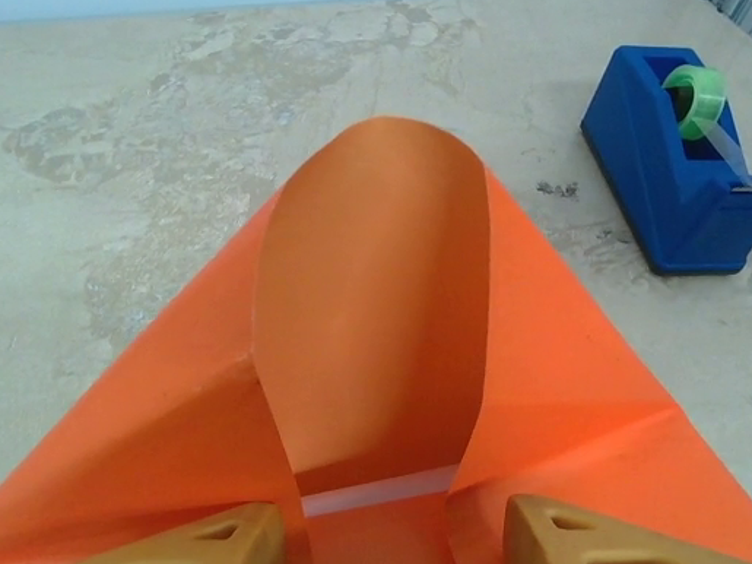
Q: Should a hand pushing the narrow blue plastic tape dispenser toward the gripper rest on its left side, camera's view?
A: no
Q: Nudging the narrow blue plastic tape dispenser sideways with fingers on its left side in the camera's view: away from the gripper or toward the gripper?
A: away from the gripper
